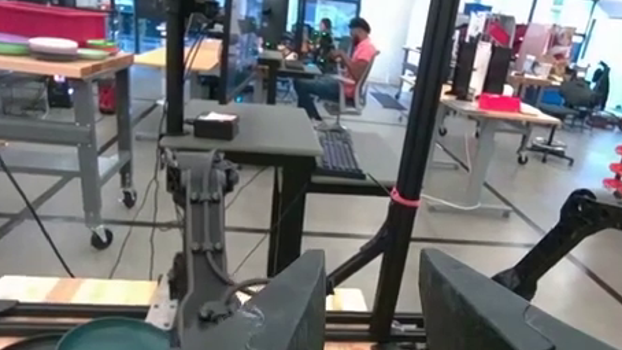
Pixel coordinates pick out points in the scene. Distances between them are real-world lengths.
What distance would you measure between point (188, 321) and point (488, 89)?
362.3cm

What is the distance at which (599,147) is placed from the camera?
5.608 metres

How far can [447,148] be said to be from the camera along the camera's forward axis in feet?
16.685

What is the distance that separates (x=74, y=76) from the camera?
2.180 meters

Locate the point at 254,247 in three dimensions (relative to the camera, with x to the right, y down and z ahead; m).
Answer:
(-0.339, 0.440, 2.686)

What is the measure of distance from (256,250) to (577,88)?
451.5 cm

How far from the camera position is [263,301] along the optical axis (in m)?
0.075

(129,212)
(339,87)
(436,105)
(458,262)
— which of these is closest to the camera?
(458,262)

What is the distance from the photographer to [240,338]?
0.064 metres

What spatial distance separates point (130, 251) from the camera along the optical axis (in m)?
2.544

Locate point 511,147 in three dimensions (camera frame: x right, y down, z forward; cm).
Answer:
(264.2, -35.9, 570.4)

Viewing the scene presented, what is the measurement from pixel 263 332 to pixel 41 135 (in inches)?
105.61

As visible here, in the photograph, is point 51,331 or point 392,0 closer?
point 51,331

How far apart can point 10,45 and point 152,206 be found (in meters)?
1.261

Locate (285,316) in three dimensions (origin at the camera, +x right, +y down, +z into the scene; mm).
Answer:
(-4, 23, 70)

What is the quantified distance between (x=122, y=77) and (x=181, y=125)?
1825 mm

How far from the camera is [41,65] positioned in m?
2.158

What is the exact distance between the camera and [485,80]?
355.7 centimetres

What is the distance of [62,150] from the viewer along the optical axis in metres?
2.756

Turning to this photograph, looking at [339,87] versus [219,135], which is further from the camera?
[339,87]

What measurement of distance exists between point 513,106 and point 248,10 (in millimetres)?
2761

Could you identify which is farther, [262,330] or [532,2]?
[532,2]

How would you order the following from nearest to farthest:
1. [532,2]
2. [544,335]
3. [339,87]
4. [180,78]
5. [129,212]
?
[544,335], [180,78], [129,212], [339,87], [532,2]
